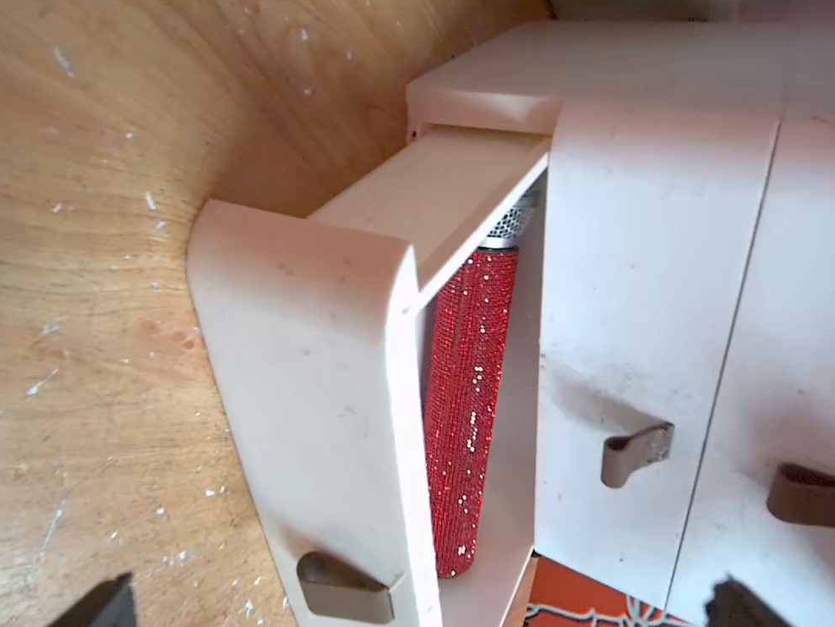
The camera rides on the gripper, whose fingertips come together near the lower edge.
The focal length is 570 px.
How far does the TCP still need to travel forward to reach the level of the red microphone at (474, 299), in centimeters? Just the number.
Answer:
18.6
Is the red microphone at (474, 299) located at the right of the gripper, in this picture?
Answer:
yes
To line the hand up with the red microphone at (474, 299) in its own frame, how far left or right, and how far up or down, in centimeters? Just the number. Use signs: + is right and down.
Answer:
[3.2, 4.4]
